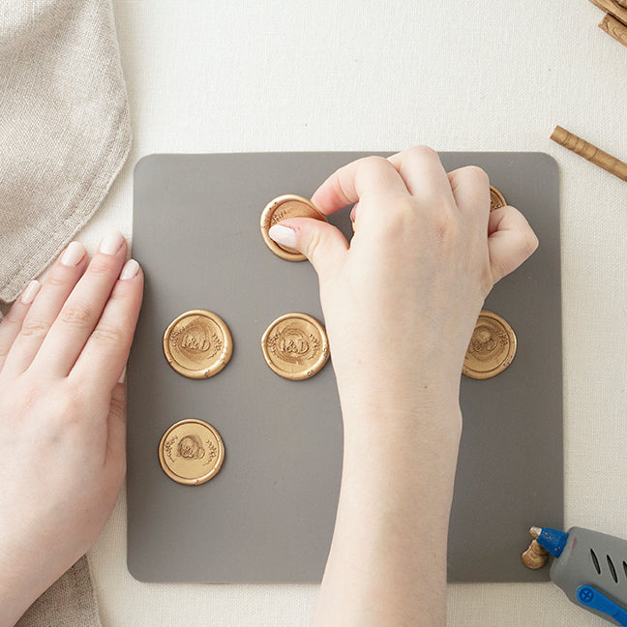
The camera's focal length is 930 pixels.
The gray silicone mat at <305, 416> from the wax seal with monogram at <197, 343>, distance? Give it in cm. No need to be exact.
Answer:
Roughly 6 centimeters
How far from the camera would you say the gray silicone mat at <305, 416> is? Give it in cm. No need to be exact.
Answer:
Roughly 40 centimeters
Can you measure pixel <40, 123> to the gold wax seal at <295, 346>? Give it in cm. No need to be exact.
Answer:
Roughly 15 centimeters
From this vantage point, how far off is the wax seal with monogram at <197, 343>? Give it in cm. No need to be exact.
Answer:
Roughly 40 centimeters
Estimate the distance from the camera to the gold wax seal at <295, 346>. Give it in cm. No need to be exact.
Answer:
Roughly 40 centimeters
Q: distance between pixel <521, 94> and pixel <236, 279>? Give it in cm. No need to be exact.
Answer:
Roughly 15 centimeters
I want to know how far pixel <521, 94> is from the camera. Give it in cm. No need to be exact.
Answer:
Roughly 42 centimeters
